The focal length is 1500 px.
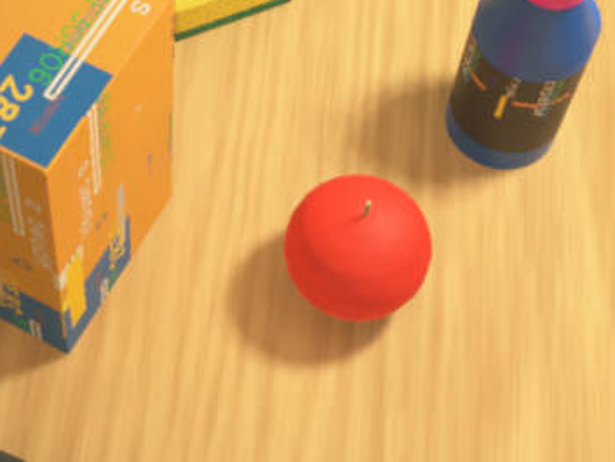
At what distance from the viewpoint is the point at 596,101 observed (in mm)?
732

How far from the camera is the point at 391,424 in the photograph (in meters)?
0.645

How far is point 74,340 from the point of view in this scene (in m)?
0.643

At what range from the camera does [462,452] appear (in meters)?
0.642
